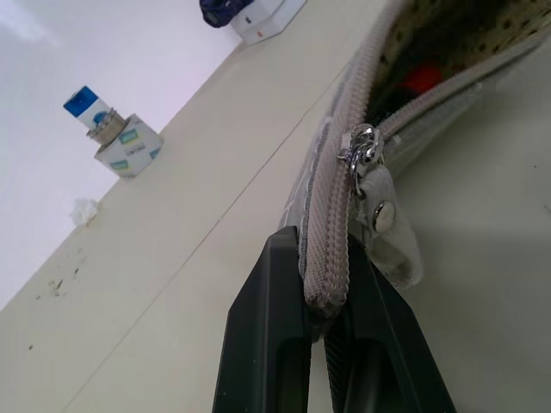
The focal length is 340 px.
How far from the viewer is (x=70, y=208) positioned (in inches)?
22.68

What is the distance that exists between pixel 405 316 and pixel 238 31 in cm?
59.0

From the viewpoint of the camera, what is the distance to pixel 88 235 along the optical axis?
50.9 cm

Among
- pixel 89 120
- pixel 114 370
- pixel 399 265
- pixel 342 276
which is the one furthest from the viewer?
pixel 89 120

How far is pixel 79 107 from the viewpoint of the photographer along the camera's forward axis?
0.478 meters

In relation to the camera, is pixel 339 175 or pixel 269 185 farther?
pixel 269 185

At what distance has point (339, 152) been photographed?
0.236 ft

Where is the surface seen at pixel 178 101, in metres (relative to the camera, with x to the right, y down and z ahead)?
(-0.180, -0.197, 0.627)

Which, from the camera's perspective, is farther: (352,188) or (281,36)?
(281,36)

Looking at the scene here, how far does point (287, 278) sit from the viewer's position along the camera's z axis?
0.066 meters

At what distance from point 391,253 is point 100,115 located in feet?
1.689

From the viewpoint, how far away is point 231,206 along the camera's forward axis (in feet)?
0.994

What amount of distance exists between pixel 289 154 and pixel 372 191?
0.228 metres

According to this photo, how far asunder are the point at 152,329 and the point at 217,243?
82 millimetres

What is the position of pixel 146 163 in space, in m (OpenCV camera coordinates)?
(-0.201, -0.069, 0.528)

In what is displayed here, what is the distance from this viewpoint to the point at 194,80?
636 mm

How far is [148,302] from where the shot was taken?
0.287m
